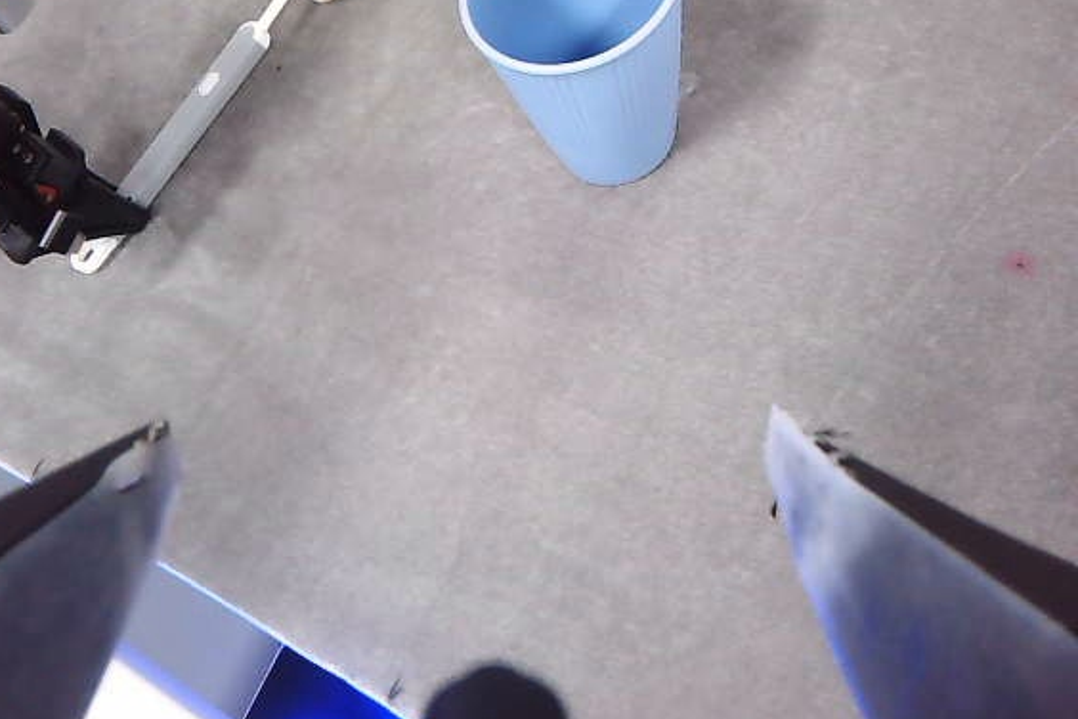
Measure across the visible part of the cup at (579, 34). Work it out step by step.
Actual span ≈ 8.0 cm
Opposite edges: (466, 30), (681, 38)
Span in the image = sqrt((681 - 466)^2 + (38 - 30)^2) = 215 px
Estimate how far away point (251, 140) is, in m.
0.476
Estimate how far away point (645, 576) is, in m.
0.087
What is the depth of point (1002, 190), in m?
0.344
